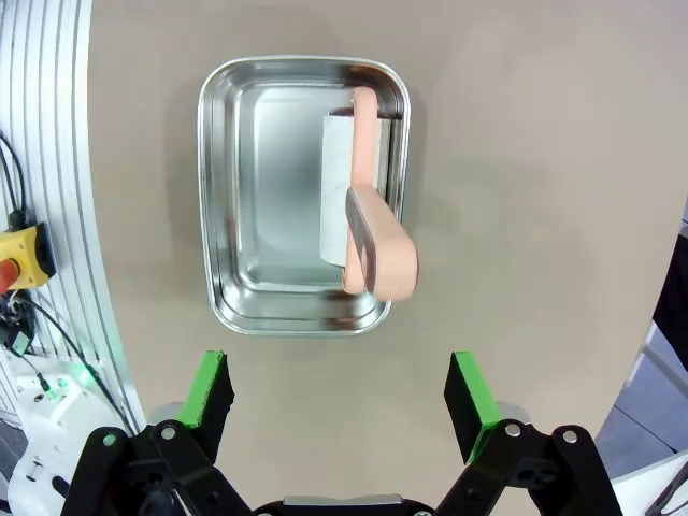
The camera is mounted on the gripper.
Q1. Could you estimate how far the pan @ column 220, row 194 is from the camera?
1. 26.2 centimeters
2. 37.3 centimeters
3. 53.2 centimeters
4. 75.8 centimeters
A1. 1

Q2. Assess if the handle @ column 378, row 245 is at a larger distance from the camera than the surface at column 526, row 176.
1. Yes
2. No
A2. 2

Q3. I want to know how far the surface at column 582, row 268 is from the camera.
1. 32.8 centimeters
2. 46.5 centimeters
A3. 1

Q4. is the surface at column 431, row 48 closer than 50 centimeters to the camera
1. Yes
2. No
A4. 1

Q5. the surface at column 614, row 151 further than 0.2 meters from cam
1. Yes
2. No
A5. 1

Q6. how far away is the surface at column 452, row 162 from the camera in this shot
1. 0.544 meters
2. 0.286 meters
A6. 2

